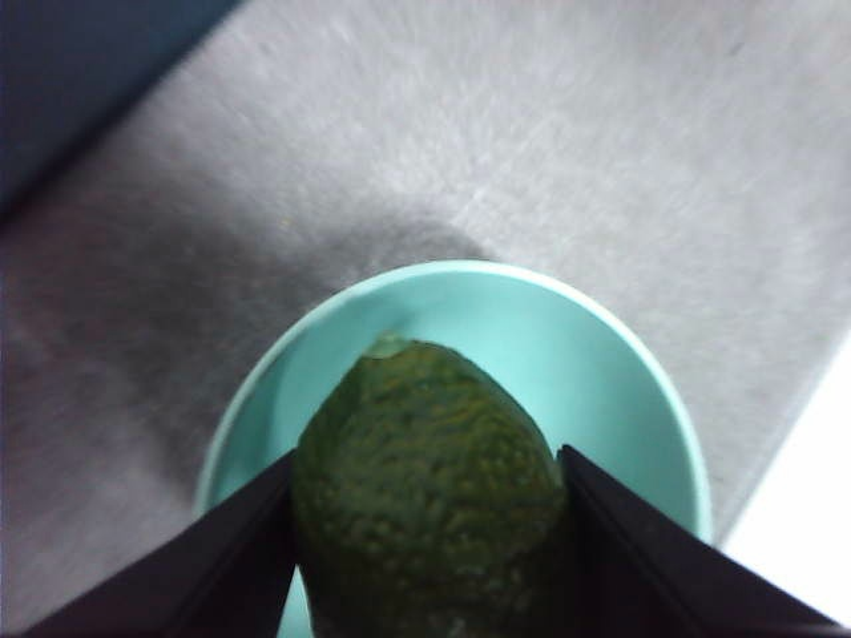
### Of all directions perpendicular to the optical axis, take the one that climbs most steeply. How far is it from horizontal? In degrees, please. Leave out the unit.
14

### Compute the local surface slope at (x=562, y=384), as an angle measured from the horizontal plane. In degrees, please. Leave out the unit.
64

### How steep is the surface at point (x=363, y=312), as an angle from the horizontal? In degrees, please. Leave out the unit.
64

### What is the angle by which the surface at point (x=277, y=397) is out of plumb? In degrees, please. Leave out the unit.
30

